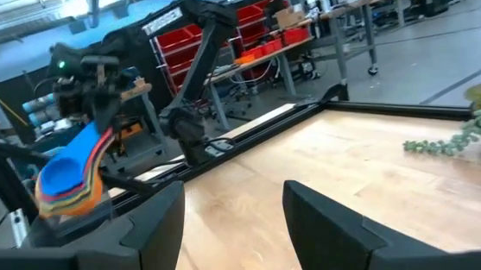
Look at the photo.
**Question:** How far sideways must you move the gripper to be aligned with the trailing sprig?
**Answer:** right: 311 mm

